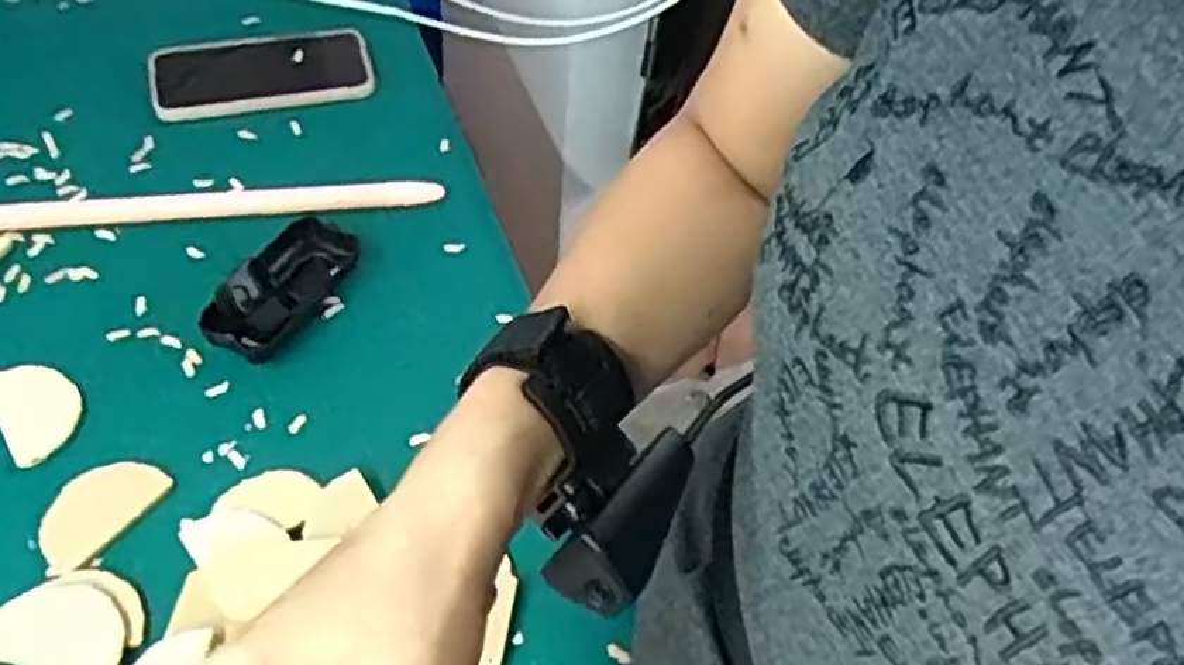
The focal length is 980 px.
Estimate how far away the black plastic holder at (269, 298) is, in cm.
63.0
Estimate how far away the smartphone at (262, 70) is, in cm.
77.0
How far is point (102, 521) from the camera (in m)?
0.537
